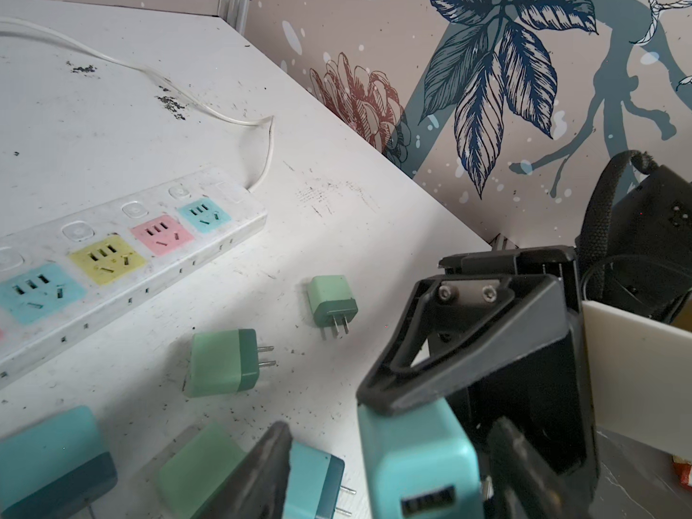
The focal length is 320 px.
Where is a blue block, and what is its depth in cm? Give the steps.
Position in the image: (418, 449)
Edges: (367, 480), (478, 467)
Apparent size = sqrt((478 - 367)**2 + (480 - 467)**2) = 112 px
Real size ~ 2.5 cm
Depth = focal length * real size / apparent size = 320 * 2.5 / 112 = 7.1 cm
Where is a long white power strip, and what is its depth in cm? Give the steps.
Position in the image: (31, 290)
Edges: (43, 224), (104, 324)
Apparent size = sqrt((104 - 43)**2 + (324 - 224)**2) = 117 px
Real size ~ 8.1 cm
Depth = focal length * real size / apparent size = 320 * 8.1 / 117 = 22.2 cm
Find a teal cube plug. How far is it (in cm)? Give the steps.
Position in the image: (332, 302)
Edges: (328, 275), (337, 326)
Apparent size = sqrt((337 - 328)**2 + (326 - 275)**2) = 52 px
Real size ~ 5.1 cm
Depth = focal length * real size / apparent size = 320 * 5.1 / 52 = 31.4 cm
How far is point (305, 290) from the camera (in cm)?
35.0
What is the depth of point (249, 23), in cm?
69.9
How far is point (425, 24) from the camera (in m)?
0.553
